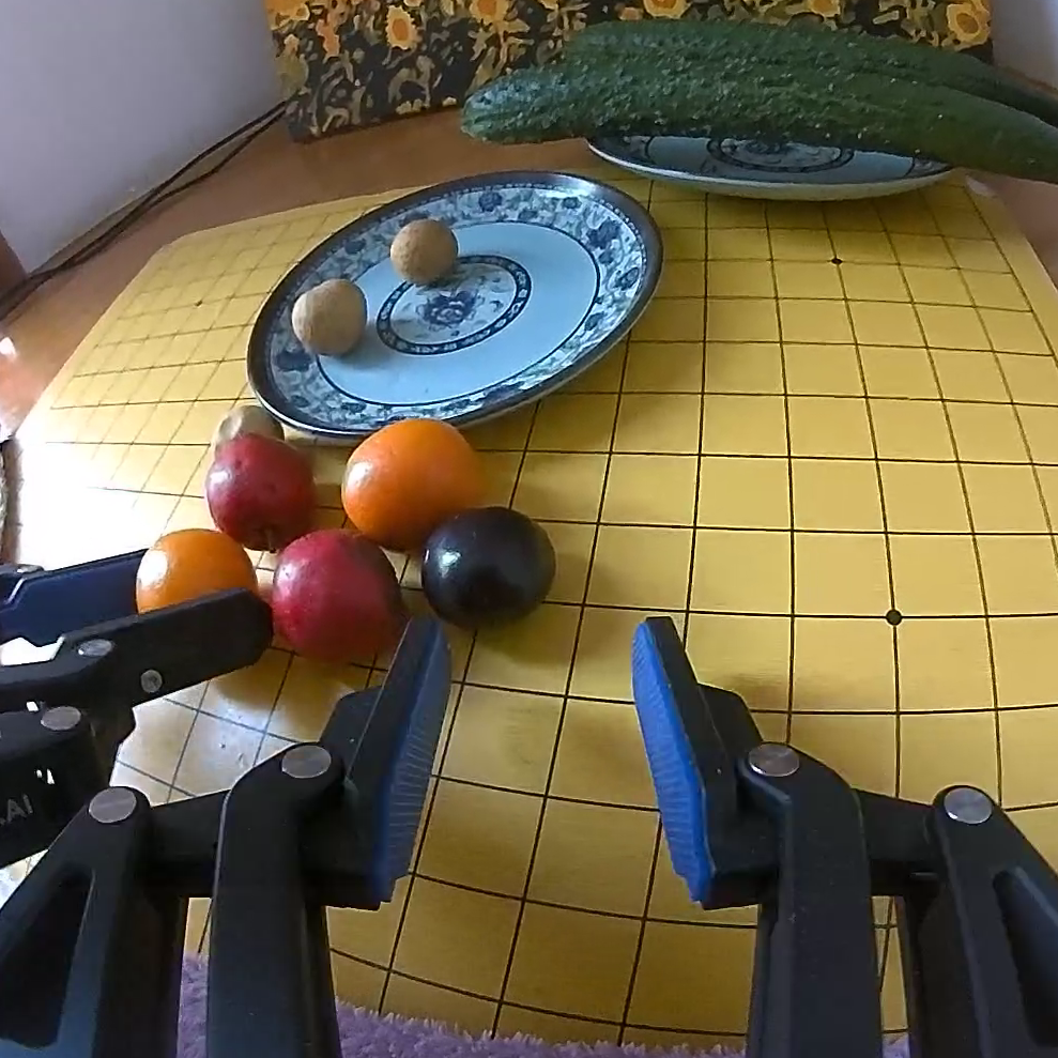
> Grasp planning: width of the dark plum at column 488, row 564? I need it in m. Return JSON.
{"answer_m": 0.029}
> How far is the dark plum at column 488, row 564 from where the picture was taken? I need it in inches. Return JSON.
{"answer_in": 5.3}
